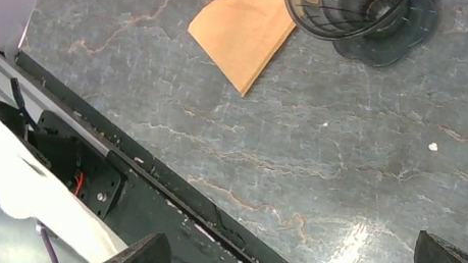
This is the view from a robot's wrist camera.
Query: Does reaching the brown paper filter mean moving the hand left or right? Use a full sentence.
Result: For alignment with the brown paper filter, the direction of travel is left.
Query: Tell me the along-axis distance from the gripper's tips to the brown paper filter. In cm, please. Use a full sentence.
Result: Only counting the approach direction, the brown paper filter is forward of the fingertip plane by 33.0 cm.
